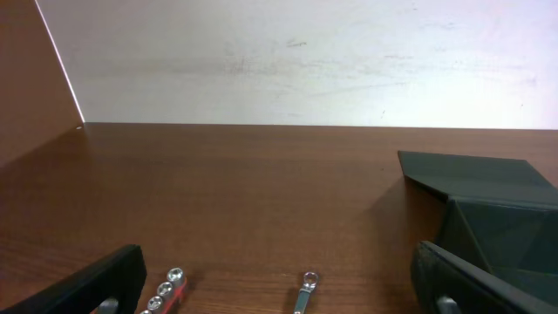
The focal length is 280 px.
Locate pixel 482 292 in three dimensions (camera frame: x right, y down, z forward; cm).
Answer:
(4.6, 3.1, 6.4)

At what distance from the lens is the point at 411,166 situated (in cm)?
46.7

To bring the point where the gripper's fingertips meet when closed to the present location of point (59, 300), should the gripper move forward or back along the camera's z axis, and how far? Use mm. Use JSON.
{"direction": "back", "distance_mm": 35}

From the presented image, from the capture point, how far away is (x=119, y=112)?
654mm

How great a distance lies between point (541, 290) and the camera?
264mm

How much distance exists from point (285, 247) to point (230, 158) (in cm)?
23.0

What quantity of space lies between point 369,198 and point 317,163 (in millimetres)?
116

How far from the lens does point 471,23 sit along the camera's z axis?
0.497 metres

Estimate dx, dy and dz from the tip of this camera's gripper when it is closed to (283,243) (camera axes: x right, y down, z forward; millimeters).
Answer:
(5, 66, 232)

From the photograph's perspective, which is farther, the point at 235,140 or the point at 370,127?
the point at 370,127

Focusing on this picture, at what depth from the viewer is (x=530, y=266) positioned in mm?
279

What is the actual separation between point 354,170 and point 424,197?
4.35 inches

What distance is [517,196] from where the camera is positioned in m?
0.384

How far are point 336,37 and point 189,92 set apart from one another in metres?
0.324

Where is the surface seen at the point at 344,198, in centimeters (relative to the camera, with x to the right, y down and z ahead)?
(9.1, 5.7, 39.8)

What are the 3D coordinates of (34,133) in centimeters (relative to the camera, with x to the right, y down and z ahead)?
(-48.7, -4.7, 55.5)

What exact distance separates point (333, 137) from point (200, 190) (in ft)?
0.935

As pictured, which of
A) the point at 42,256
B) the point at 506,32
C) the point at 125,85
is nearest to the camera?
the point at 42,256

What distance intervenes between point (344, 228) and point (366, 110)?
1.076 feet

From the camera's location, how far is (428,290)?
0.086 metres

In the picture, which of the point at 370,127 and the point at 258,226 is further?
the point at 370,127

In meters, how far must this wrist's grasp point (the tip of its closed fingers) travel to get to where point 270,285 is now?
0.207

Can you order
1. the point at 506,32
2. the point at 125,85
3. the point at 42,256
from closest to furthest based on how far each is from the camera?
the point at 42,256, the point at 506,32, the point at 125,85

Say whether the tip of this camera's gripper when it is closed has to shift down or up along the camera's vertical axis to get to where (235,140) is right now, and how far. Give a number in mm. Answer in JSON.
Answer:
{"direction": "up", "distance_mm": 67}

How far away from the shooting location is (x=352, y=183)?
0.430m

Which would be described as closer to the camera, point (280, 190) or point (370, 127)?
point (280, 190)

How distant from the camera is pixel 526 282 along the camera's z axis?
0.891 feet
